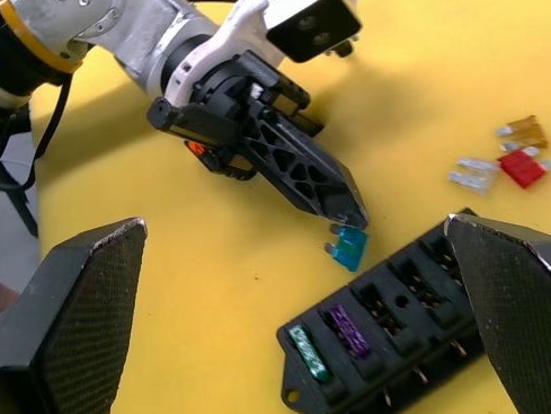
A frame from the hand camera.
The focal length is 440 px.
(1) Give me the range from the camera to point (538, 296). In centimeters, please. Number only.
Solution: 7.2
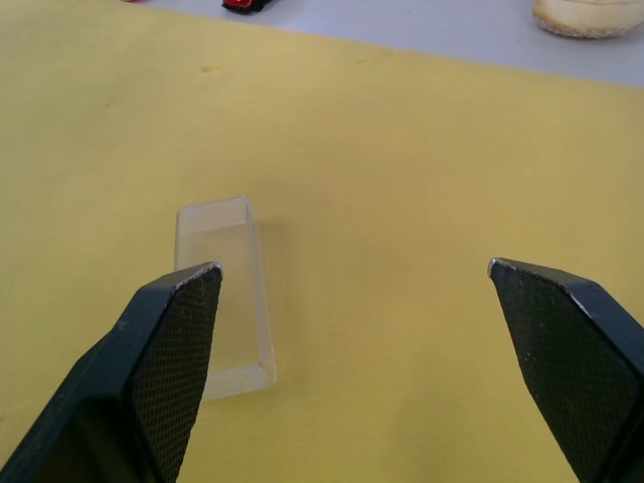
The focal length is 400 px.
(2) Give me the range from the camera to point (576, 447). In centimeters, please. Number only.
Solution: 7.0
